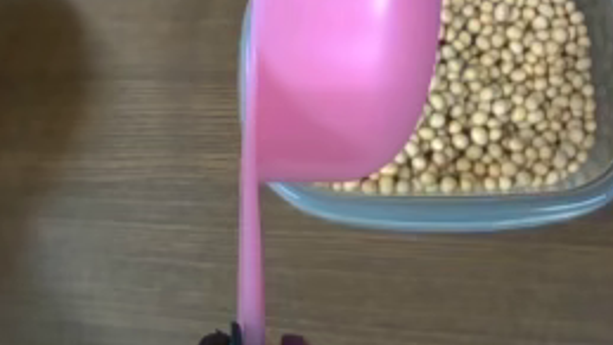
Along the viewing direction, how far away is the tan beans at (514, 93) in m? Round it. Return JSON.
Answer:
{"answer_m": 0.33}
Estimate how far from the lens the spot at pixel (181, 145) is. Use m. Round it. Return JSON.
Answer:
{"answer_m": 0.38}
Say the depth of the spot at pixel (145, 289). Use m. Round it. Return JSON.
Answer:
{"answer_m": 0.38}
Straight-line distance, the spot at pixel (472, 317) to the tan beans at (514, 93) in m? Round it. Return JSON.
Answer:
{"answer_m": 0.11}
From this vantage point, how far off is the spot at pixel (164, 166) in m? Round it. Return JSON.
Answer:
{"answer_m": 0.38}
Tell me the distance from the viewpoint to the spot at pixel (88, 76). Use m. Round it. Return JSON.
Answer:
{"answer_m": 0.39}
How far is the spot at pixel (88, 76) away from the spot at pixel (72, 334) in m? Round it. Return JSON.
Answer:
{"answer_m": 0.13}
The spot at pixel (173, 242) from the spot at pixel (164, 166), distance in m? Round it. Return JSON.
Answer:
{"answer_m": 0.04}
